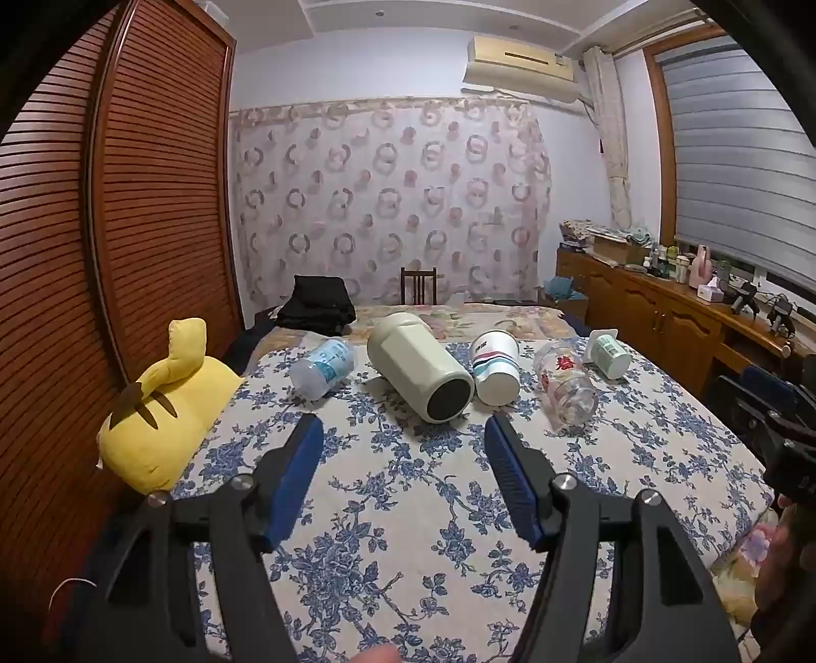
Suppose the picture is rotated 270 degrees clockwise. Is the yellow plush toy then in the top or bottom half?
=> Bottom
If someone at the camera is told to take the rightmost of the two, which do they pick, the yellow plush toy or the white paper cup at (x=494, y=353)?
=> The white paper cup
